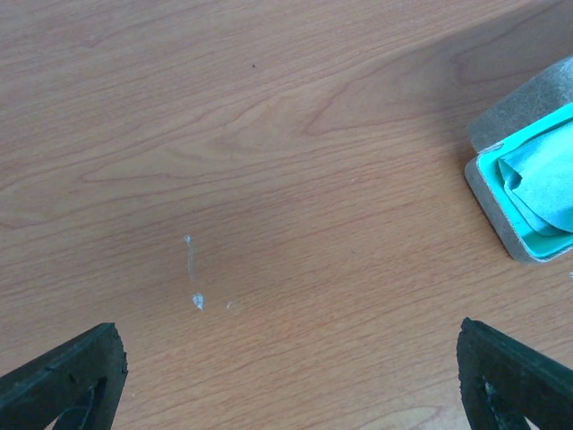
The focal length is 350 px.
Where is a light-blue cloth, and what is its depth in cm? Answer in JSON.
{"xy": [535, 169], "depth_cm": 19.4}
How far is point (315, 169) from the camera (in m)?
0.207
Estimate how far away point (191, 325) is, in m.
0.183
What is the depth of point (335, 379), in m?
0.177
